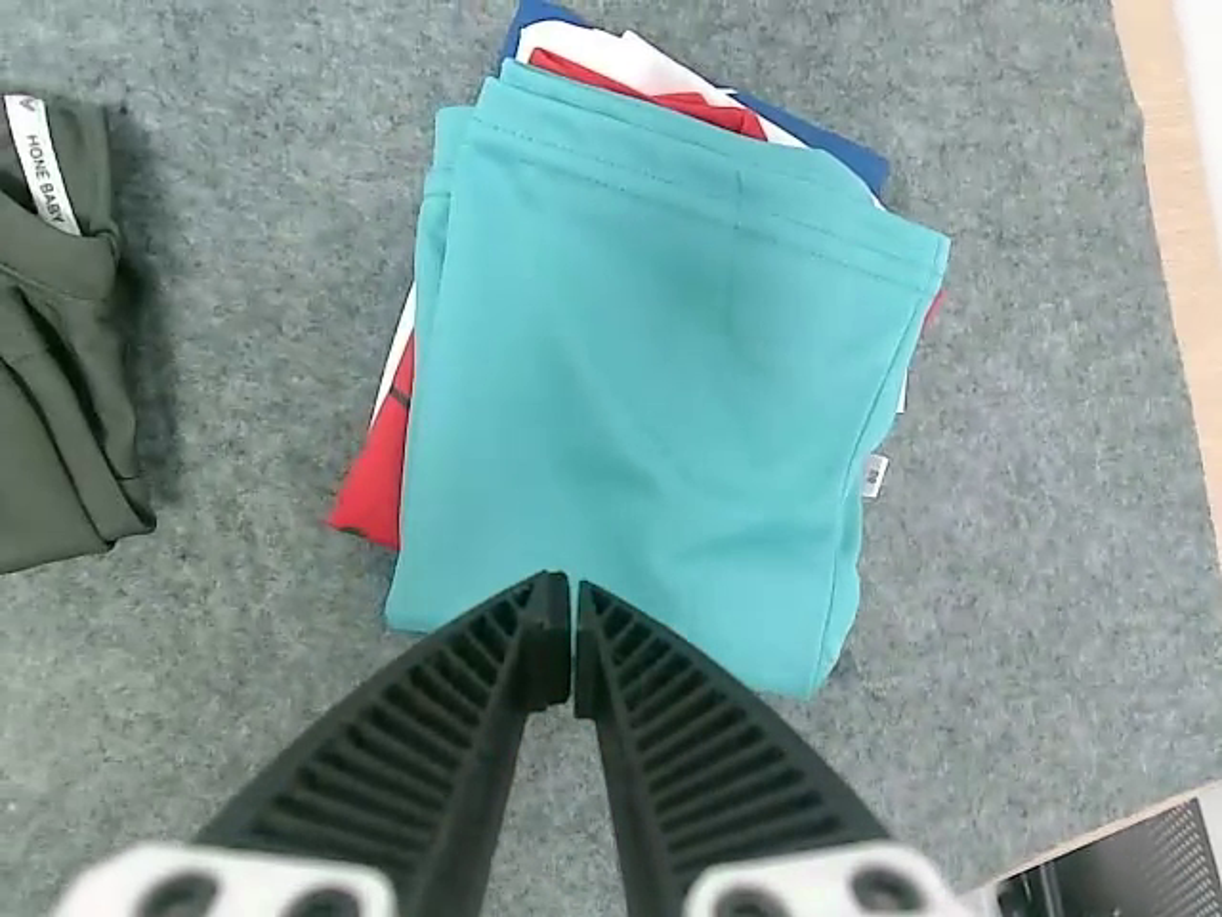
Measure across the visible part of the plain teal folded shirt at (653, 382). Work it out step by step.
Real span ≈ 14.3 cm
Edge pixels: (418, 338), (889, 426)
Apparent span = √((889 - 418)² + (426 - 338)²) = 479 px
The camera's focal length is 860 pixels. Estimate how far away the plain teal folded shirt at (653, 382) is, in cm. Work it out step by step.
Depth = focal length · real span / apparent span = 860 · 14.3 / 479 = 25.7 cm
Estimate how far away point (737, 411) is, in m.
0.259
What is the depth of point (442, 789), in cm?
9.0
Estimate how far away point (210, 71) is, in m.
0.279
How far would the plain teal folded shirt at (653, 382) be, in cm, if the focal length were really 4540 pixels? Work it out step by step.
Depth = focal length · real span / apparent span = 4540 · 14.3 / 479 = 135.5 cm
